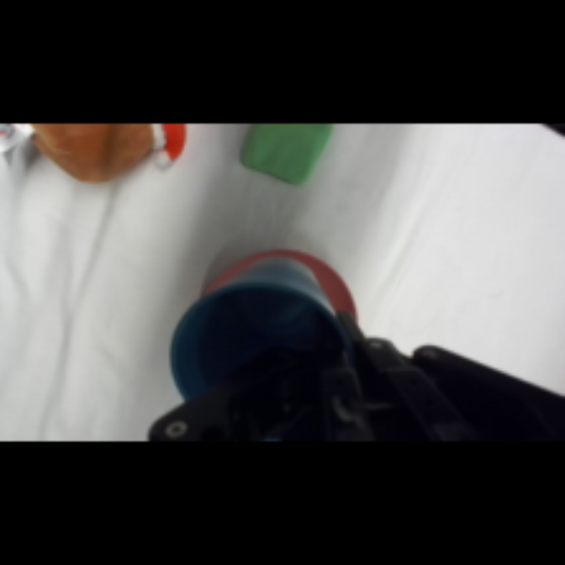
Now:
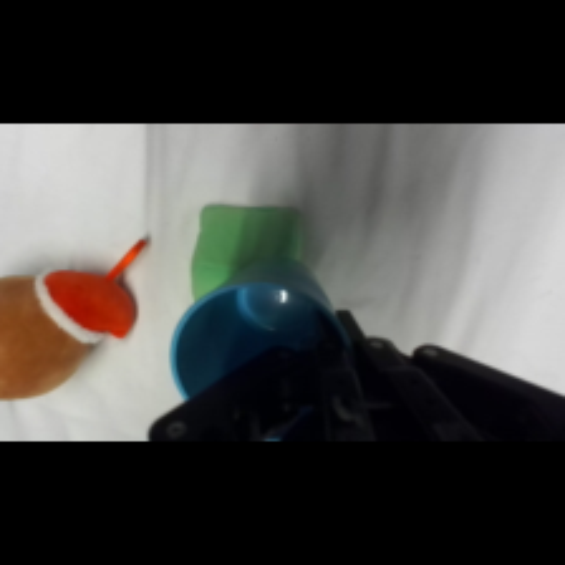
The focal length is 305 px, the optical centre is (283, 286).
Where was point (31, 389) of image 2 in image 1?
[102, 156]
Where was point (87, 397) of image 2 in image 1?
[106, 217]
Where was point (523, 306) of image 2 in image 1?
[447, 215]
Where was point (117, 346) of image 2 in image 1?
[155, 173]
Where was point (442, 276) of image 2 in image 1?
[408, 181]
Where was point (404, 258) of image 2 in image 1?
[389, 161]
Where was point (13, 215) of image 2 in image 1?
out of view
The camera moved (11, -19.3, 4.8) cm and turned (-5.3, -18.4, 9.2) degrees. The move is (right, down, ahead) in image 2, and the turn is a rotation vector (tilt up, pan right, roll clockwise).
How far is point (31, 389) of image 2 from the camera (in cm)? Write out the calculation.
Match in image 1: (102, 156)
Lens distortion: small
With the camera's turn undone = (102, 156) rotated by (5.3, 18.4, -9.2) degrees = (194, 162)
Disparity in y = 162 - 389 = -227 px
Pixels from centre = 162 - 286 = -124 px
Depth = (focal length · move down - pixels from centre · move ahead) / disparity = (305 · (-19.3) - (-124) · 4.8) / (-227) = (-5886.5 - (-595.2)) / (-227) = -5291.3 / (-227) = 23.3 cm
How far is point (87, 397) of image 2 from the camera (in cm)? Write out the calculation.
Match in image 1: (106, 217)
Lens distortion: small
With the camera's turn undone = (106, 217) rotated by (5.3, 18.4, -9.2) degrees = (208, 216)
Disparity in y = 216 - 397 = -181 px
Pixels from centre = 216 - 286 = -70 px
Depth = (focal length · move down - pixels from centre · move ahead) / disparity = (305 · (-19.3) - (-70) · 4.8) / (-181) = (-5886.5 - (-336)) / (-181) = -5550.5 / (-181) = 30.7 cm
